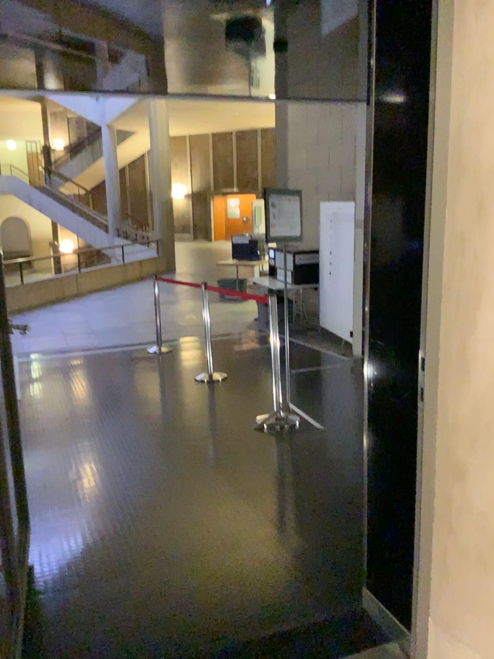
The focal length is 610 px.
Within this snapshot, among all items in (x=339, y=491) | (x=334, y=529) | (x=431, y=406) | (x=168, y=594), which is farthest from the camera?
(x=339, y=491)

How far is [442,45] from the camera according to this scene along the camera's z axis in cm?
165

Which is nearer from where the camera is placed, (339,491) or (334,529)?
(334,529)

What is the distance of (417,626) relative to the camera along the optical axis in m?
2.08

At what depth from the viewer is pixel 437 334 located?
1.80 meters

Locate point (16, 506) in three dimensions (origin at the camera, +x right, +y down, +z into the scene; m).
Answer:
(-0.88, 0.68, 2.33)

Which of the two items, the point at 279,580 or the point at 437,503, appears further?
the point at 279,580

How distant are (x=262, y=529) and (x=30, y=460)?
1.19 meters

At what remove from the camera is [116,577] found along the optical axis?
263 cm

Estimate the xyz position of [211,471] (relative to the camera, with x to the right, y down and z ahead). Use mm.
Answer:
(-223, 884, 3788)

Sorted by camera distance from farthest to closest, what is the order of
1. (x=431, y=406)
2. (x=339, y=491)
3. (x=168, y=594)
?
1. (x=339, y=491)
2. (x=168, y=594)
3. (x=431, y=406)

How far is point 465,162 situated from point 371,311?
2.24 ft

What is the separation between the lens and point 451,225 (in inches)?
68.1

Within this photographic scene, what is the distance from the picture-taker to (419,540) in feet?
6.60

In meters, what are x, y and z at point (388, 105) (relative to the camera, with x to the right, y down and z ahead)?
(0.45, -0.72, 1.93)

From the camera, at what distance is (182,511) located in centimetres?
322

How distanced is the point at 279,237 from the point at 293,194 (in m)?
0.34

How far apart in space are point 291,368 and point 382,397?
2.53m

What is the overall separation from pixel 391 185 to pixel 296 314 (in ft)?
8.96

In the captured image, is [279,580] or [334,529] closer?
[279,580]

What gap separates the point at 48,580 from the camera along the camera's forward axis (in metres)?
2.59

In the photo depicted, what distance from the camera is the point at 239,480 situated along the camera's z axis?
3654 mm

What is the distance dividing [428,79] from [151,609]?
2.14 meters
